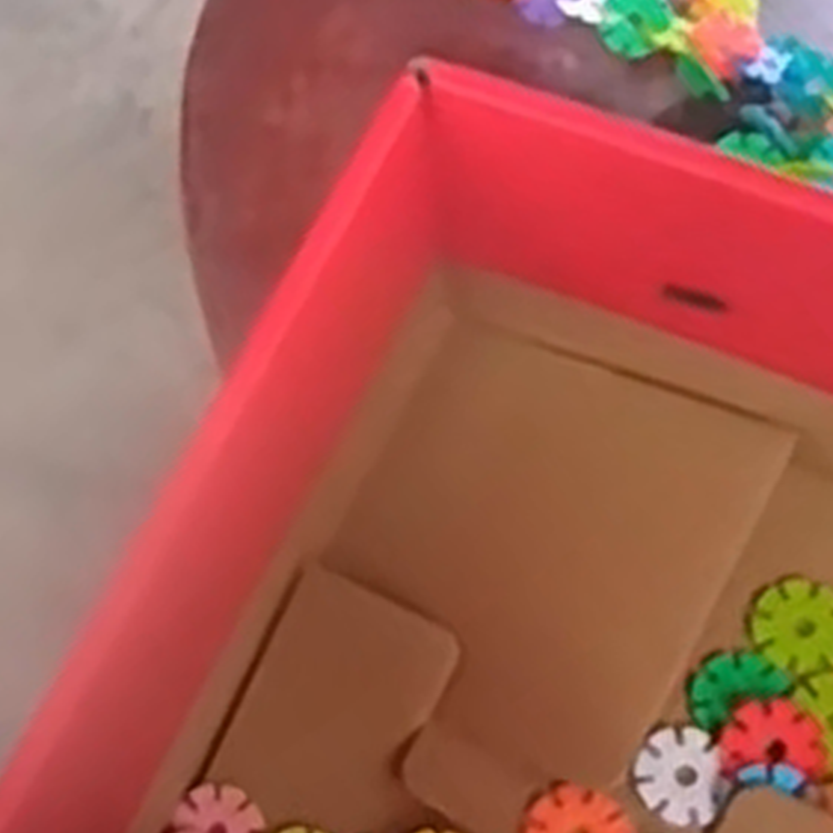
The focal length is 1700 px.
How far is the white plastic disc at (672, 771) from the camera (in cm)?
53.5
